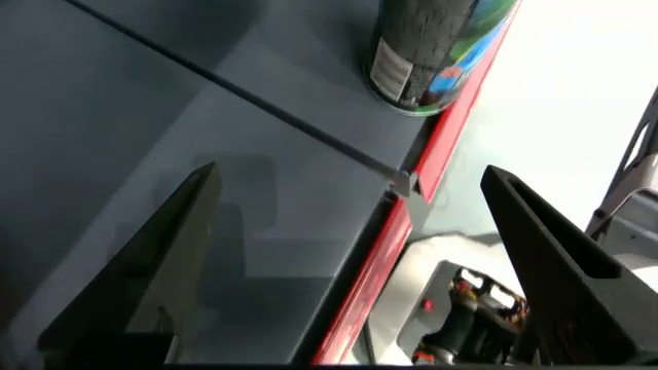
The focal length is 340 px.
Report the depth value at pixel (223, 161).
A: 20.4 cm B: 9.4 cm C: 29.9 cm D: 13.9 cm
A
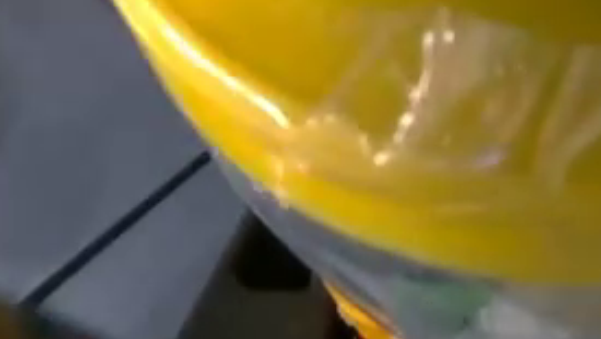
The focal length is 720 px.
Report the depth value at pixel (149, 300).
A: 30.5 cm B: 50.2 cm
A
